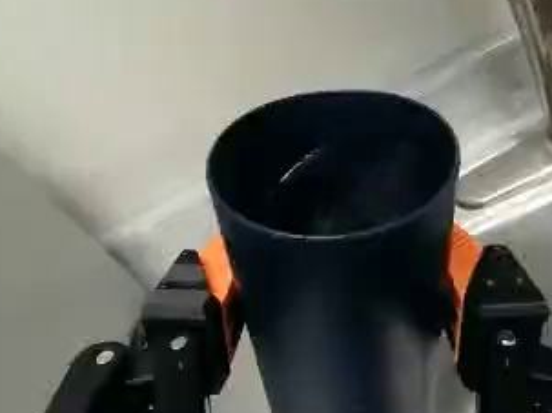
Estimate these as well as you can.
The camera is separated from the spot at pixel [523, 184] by 36.6 cm.
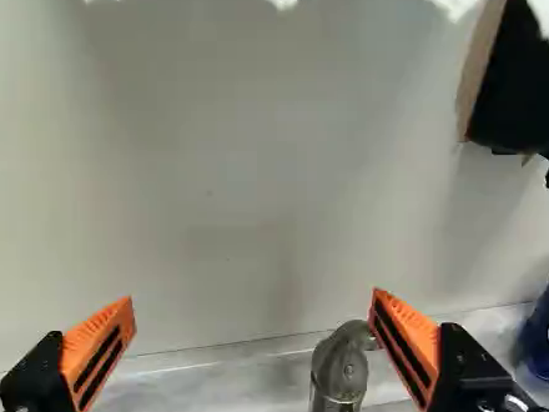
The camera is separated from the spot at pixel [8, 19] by 18.8 cm.
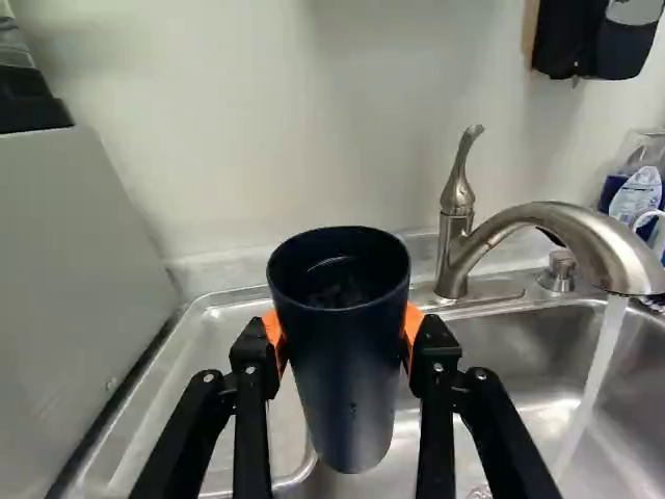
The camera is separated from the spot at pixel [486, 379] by 11.5 cm.
